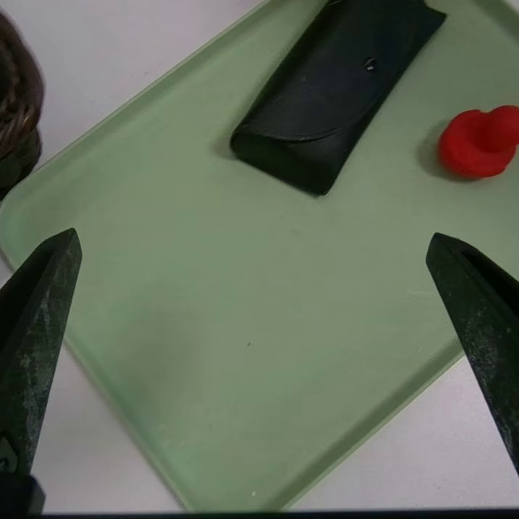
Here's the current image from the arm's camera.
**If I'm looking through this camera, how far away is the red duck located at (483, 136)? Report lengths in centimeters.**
28.9 cm

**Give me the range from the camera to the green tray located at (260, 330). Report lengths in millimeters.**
300 mm

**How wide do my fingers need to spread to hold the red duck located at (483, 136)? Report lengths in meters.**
0.044 m

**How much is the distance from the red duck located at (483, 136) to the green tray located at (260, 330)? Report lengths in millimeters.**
185 mm

